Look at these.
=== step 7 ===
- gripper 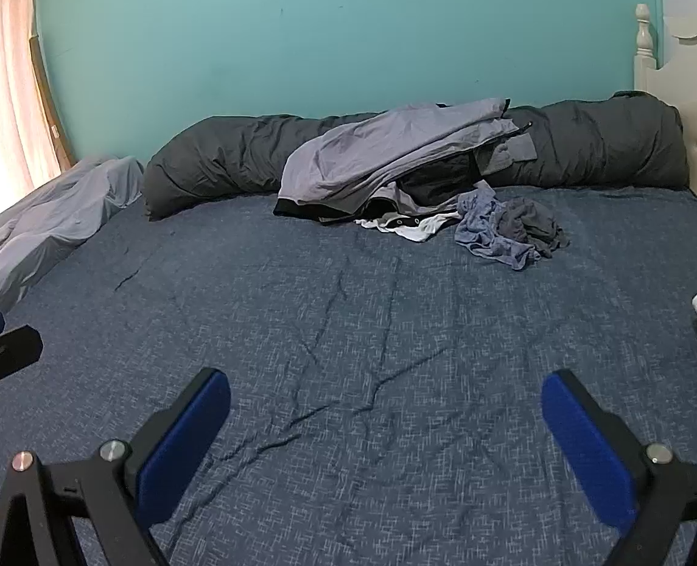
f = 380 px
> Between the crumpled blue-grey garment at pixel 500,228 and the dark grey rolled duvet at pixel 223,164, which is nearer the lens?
The crumpled blue-grey garment
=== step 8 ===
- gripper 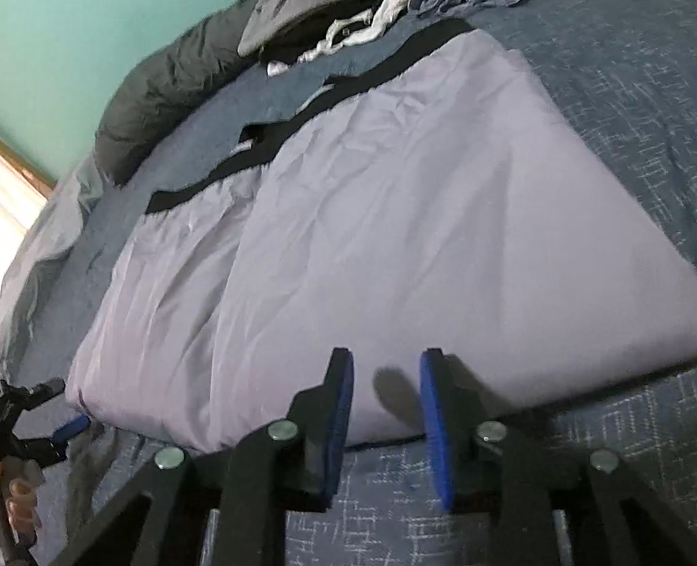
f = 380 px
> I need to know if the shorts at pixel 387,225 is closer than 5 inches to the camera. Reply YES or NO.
NO
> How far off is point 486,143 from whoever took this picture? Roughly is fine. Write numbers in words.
Six inches
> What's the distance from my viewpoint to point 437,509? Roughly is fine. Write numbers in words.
Five inches
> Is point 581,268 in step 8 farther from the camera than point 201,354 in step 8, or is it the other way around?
Point 201,354 in step 8
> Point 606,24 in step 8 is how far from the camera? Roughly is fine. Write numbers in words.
Eight inches
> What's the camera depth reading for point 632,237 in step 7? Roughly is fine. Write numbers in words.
Twenty-six inches
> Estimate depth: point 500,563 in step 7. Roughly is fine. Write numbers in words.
Eleven inches
